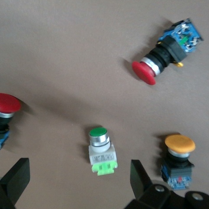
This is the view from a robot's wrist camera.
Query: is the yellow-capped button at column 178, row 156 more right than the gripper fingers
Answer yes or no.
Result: Yes
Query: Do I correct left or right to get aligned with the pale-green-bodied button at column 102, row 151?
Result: right
